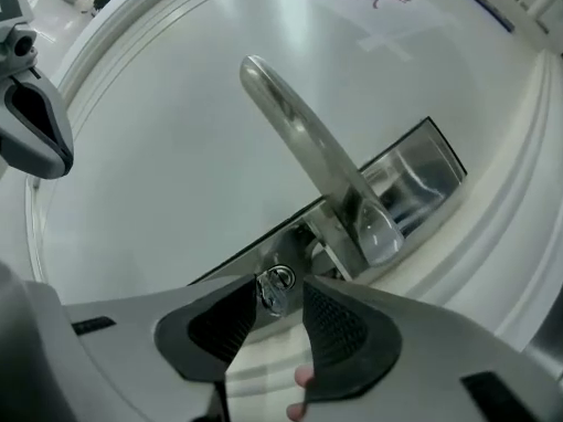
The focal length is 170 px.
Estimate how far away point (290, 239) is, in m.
0.13
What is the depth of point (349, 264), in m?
0.12
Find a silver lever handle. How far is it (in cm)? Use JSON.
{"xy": [335, 175], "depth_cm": 7.0}
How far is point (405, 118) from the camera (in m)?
0.13
